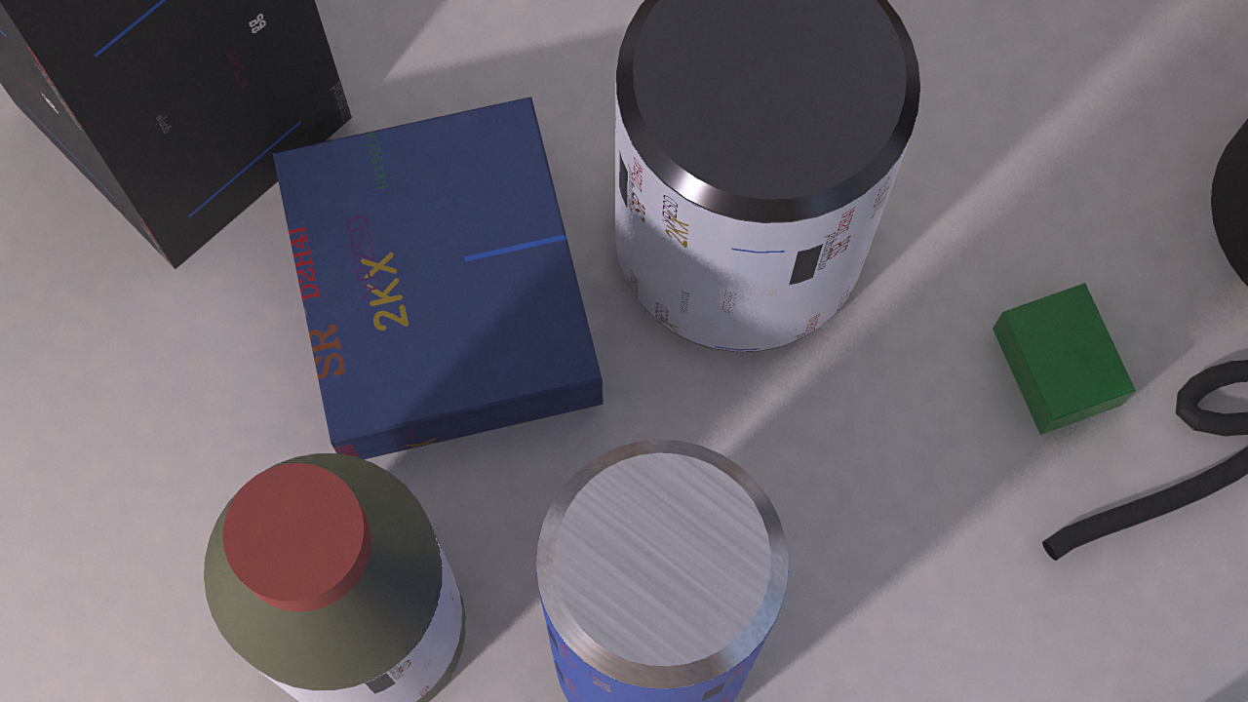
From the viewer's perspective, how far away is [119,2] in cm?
42.1

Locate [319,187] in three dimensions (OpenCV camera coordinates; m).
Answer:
(-0.087, -0.047, 0.525)

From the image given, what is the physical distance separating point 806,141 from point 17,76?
210mm

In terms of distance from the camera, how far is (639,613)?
0.380m

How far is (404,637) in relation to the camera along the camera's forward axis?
42.3cm

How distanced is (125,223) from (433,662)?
17.3 centimetres

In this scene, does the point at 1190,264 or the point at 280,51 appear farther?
the point at 1190,264

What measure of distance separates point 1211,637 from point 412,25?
29.7 cm

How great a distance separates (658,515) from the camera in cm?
38.6

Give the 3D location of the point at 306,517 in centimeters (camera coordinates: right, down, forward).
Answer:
(-6.8, 3.5, 39.3)

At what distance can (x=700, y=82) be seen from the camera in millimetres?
443

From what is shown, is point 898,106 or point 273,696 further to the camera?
point 273,696

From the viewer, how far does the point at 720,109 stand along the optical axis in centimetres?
44.1

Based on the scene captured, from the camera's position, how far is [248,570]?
39.0 cm

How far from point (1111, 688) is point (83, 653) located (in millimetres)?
284

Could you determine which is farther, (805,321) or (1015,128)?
(1015,128)

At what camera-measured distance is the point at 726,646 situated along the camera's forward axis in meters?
0.378
